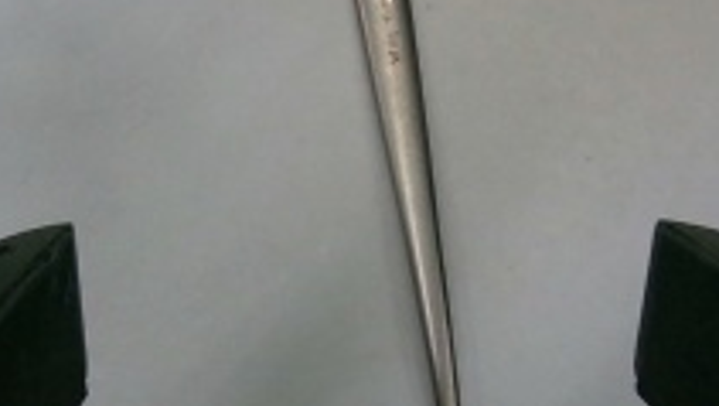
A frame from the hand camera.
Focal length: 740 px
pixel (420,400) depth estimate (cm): 16.0
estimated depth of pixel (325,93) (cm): 17.6
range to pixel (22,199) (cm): 16.4
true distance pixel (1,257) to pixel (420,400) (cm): 10.0
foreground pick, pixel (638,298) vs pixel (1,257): pixel (1,257)
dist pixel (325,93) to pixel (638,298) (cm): 8.5
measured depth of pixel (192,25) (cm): 17.8
